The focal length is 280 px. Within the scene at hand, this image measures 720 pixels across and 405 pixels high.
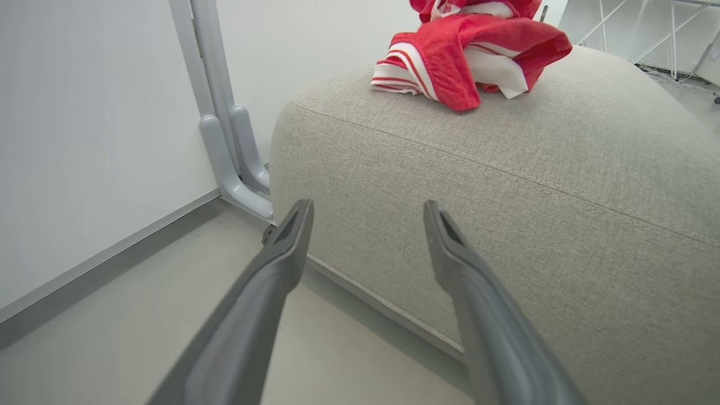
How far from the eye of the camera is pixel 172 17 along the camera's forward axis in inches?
16.06

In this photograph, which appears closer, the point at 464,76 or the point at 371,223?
the point at 464,76

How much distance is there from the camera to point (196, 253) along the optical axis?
53.4cm

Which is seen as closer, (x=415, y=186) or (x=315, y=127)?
(x=415, y=186)

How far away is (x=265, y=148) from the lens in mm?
665

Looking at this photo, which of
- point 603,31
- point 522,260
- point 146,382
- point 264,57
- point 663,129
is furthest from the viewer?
point 603,31

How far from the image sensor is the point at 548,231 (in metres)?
0.22

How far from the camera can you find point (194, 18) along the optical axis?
1.441ft

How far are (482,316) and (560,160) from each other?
223mm

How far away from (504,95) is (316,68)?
55.0 centimetres

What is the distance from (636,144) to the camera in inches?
9.22

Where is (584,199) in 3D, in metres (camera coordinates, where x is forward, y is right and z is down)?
(0.210, 0.174, 0.004)

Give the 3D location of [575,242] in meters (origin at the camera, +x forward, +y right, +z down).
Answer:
(0.208, 0.165, 0.037)

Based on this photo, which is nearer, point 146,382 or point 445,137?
point 445,137

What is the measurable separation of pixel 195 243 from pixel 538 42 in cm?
63.6

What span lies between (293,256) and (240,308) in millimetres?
22

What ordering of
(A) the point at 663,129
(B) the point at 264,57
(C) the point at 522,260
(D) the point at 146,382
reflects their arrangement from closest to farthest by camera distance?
(C) the point at 522,260, (A) the point at 663,129, (D) the point at 146,382, (B) the point at 264,57

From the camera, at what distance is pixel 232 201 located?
57.7cm

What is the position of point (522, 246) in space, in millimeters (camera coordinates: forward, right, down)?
(225, 132, 42)

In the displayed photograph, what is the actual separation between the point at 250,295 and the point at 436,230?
59 mm

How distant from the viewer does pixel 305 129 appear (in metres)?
0.33

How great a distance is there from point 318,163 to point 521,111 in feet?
0.72

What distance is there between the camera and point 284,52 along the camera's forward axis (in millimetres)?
613
